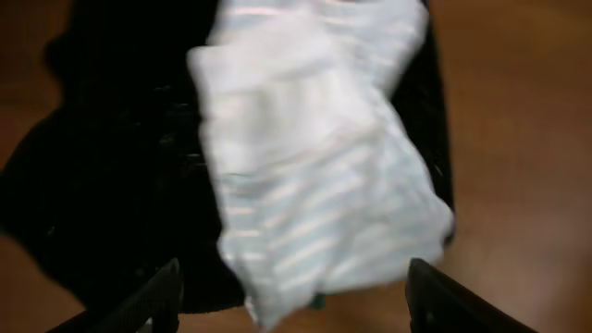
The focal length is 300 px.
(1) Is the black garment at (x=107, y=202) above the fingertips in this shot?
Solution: yes
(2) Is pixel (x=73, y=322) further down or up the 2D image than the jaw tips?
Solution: down
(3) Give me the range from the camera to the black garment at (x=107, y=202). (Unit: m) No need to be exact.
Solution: 0.16
